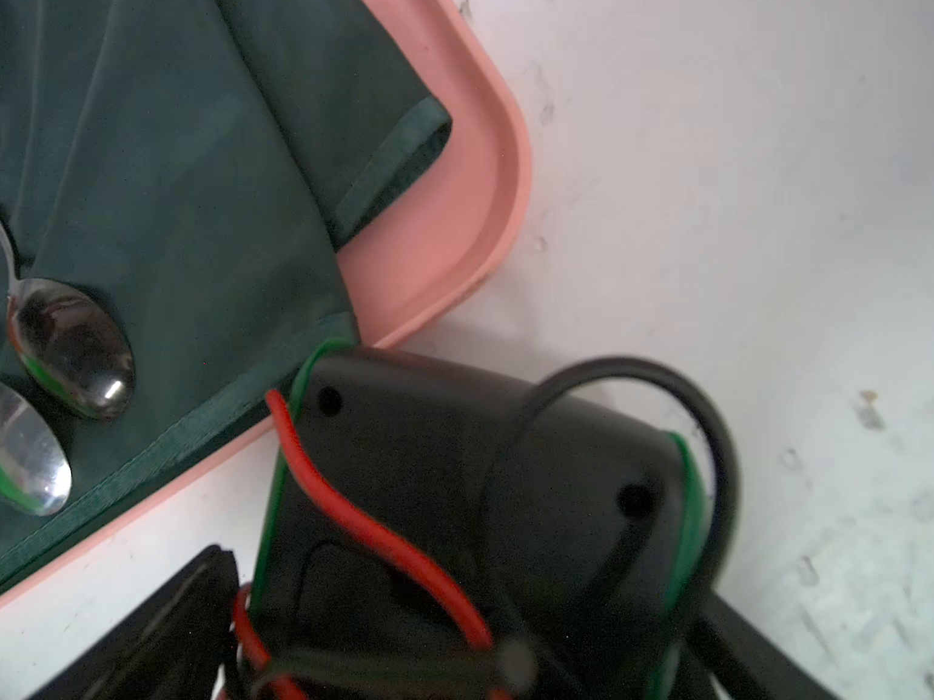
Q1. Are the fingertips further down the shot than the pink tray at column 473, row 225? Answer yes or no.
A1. yes

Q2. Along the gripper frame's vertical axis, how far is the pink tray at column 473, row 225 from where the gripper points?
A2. up: 6.3 centimeters

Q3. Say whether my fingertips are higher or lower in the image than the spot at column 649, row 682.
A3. higher

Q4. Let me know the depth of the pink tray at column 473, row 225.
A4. 11.1 centimeters

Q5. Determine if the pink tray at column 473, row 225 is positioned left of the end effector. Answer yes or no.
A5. no

